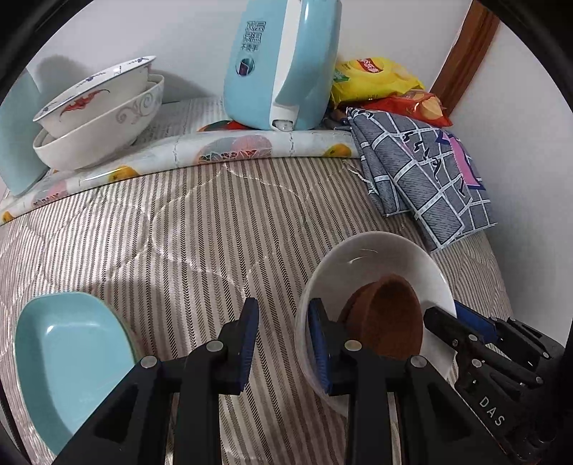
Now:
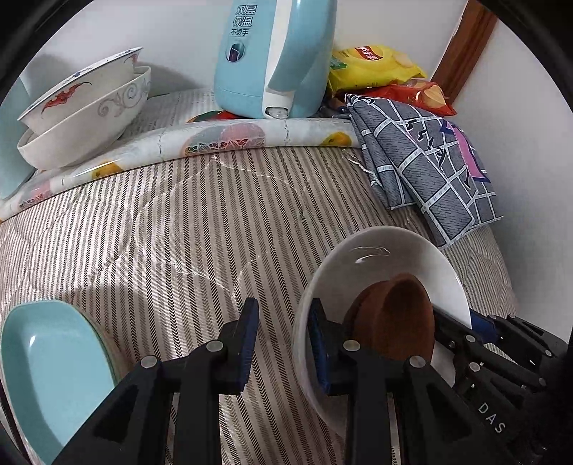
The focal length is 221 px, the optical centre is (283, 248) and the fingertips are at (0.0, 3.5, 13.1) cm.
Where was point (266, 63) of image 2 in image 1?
[273, 79]
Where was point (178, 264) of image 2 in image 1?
[193, 263]
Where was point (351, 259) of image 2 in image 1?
[346, 260]
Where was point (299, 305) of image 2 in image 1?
[300, 301]
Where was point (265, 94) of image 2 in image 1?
[273, 108]
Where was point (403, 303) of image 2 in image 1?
[392, 302]
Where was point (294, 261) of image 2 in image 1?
[297, 261]
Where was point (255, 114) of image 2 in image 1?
[263, 126]
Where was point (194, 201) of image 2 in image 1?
[207, 206]
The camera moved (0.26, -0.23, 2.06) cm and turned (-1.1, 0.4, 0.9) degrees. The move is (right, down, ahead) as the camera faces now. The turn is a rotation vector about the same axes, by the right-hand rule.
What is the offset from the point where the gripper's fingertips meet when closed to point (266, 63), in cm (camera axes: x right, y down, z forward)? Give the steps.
Same point in image 1: (273, 79)
Lens distortion: too large to triangulate
Estimated depth ≈ 15.9 cm
Right of the camera ≈ -1.7 cm
Down from the camera ≈ -18.2 cm
From the fingertips = (right, down, depth) - fingertips = (-1.7, -18.2, 15.9) - (0.0, 3.5, 13.1) = (-1.7, -21.7, 2.8) cm
Would closing now pinch that exact spot? no
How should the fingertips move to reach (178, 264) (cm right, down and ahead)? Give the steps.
Same point in image 1: (193, 263)
Lens distortion: too large to triangulate
Estimated depth ≈ 14.7 cm
Right of the camera ≈ -7.6 cm
Down from the camera ≈ 1.2 cm
From the fingertips = (right, down, depth) - fingertips = (-7.6, 1.2, 14.7) - (0.0, 3.5, 13.1) = (-7.6, -2.3, 1.6) cm
Would closing now pinch that exact spot? no
